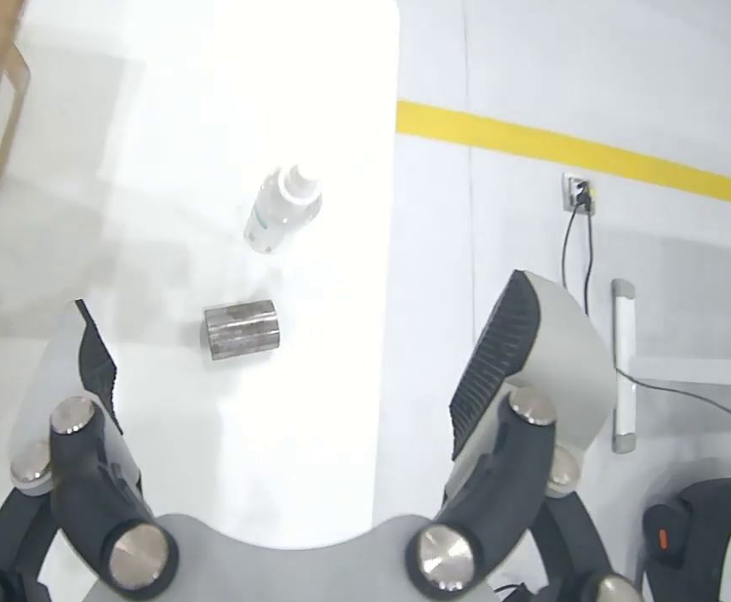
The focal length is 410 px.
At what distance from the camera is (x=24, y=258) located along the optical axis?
26.6 centimetres

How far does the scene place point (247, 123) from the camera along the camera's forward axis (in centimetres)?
33.0

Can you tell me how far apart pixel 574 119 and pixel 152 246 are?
137.2 cm

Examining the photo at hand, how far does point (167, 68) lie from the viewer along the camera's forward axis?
308 millimetres

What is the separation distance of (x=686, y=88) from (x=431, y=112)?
112.5 cm

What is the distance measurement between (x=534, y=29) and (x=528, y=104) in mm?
280

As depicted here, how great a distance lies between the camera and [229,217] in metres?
0.322

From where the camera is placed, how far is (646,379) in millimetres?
1276

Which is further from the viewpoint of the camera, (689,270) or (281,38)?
(689,270)

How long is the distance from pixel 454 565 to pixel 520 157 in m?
1.270

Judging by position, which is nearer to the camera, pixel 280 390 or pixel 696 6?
pixel 280 390

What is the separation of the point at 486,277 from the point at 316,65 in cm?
84.4

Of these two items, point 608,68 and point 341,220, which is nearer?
point 341,220

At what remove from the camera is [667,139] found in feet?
4.706

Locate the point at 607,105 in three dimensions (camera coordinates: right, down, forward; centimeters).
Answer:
(78.1, -61.8, 134.2)

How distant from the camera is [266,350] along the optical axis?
0.326 m

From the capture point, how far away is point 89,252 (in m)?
0.283

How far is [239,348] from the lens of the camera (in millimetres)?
288

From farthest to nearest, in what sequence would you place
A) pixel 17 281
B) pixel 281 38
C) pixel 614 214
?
pixel 614 214, pixel 281 38, pixel 17 281

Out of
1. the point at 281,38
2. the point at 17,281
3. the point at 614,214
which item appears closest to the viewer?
the point at 17,281

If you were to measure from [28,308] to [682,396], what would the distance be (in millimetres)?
1623

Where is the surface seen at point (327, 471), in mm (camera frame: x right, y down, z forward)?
(-32, 136, 334)

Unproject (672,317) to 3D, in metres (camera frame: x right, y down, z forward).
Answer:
(0.939, 0.058, 1.360)
